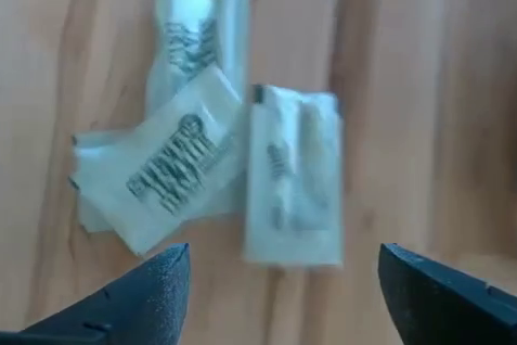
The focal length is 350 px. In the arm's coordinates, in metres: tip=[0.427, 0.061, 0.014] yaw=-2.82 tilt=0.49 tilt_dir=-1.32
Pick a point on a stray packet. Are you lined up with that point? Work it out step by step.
Stray packet: at (295, 233)
Where the gripper would land: (280, 254)
Offset right in the picture ≈ 0.005 m
Offset up in the picture ≈ 0.008 m
Picture right, in the arm's axes = (cos(yaw), sin(yaw)) = (cos(-2.82), sin(-2.82)) = (-0.949, -0.316)
Picture up, in the arm's axes = (-sin(yaw), cos(yaw)) = (0.316, -0.949)
Move = offset right * picture right + offset up * picture up = 0.005 * (-0.949, -0.316) + 0.008 * (0.316, -0.949) = (-0.002, -0.009) m
Target = tip + move = (0.427, 0.061) + (-0.002, -0.009) = (0.425, 0.052) m
Distance to move = sqrt((-0.002)^2 + (-0.009)^2) = 0.009 m
Lined up (within 0.02 m)? 0.009 < 0.02, so yes
